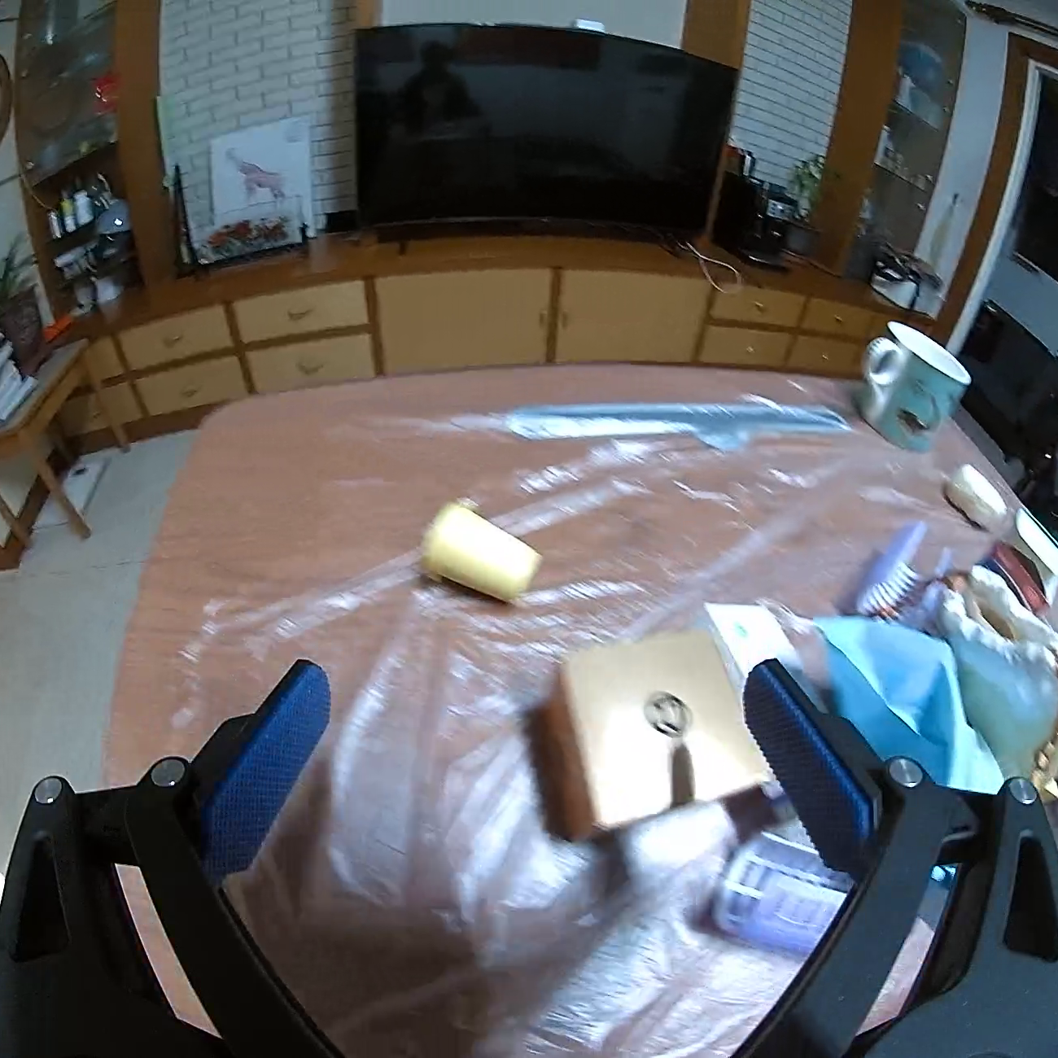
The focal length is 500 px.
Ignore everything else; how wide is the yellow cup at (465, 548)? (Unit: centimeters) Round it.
Probably around 3 centimeters.
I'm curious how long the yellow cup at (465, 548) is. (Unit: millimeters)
Estimated 45 millimeters.
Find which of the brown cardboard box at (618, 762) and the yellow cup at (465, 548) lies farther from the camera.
The yellow cup is further.
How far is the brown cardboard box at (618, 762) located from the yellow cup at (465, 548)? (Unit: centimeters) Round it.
I'd say 10 centimeters.
